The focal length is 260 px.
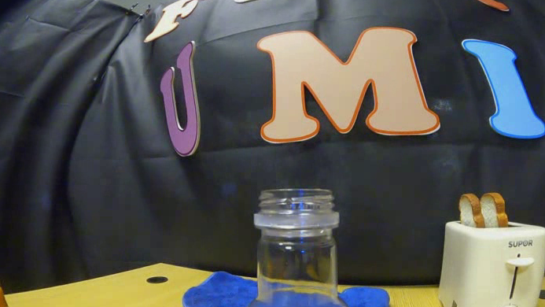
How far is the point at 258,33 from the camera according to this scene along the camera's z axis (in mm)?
720

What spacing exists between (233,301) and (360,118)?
527mm

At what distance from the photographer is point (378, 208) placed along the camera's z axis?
51.6 cm

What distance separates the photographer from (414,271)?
456 millimetres

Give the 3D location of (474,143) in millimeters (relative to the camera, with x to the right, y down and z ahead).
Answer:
(468, -60, 453)

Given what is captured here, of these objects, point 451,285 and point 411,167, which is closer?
point 451,285

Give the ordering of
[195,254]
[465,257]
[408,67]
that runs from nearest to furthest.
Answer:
[465,257] → [408,67] → [195,254]

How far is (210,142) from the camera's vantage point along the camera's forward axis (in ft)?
2.344

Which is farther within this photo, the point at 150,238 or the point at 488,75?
the point at 150,238

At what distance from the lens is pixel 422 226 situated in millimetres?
470

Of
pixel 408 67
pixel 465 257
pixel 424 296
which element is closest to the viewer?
pixel 465 257

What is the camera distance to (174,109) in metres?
0.810

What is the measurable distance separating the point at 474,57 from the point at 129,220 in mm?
1321

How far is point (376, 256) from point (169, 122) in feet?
2.564

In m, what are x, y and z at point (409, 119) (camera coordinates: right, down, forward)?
(0.312, -0.107, 0.521)

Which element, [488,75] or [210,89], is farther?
[210,89]

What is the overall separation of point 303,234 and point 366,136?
49.6 centimetres

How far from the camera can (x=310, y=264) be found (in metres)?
0.109

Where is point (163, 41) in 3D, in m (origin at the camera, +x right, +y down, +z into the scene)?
(-0.487, -0.597, 0.948)

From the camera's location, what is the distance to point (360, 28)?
61.3 centimetres

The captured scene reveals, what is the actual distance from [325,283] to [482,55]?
790mm

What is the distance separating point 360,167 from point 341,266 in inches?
10.91

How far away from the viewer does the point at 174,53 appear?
0.878m
